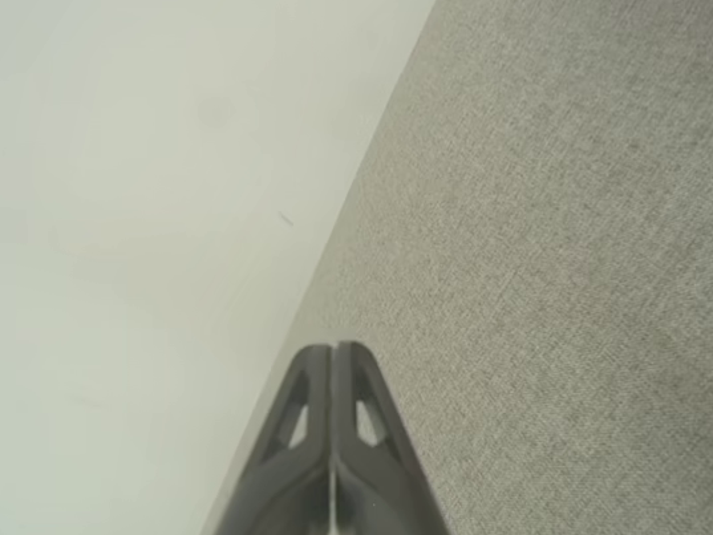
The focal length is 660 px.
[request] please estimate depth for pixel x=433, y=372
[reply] Pixel x=433, y=372 sits about 10.6 in away.
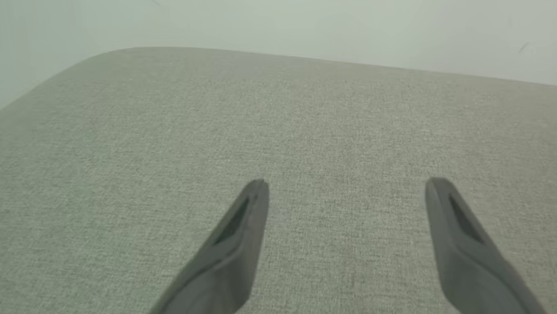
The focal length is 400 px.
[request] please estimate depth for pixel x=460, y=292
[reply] Pixel x=460, y=292 sits about 2.9 in away.
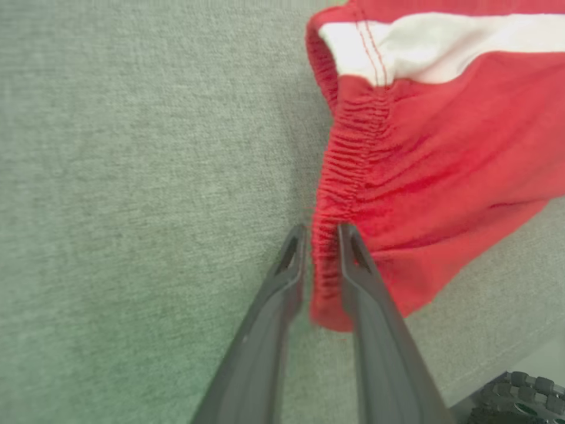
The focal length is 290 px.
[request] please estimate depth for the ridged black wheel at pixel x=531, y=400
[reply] The ridged black wheel at pixel x=531, y=400 sits about 12.4 in away.
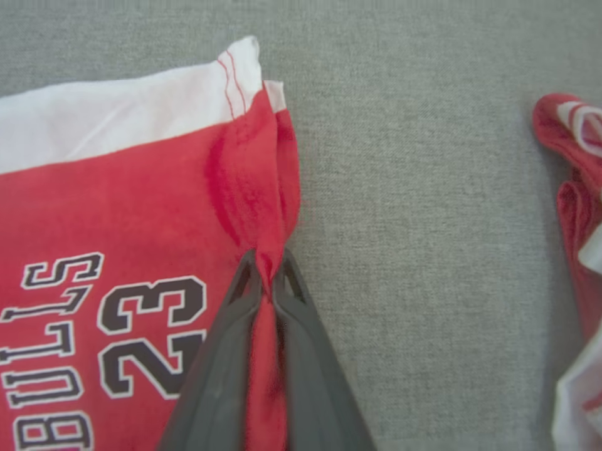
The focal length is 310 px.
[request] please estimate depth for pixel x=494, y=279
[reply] Pixel x=494, y=279 sits about 4.8 in away.
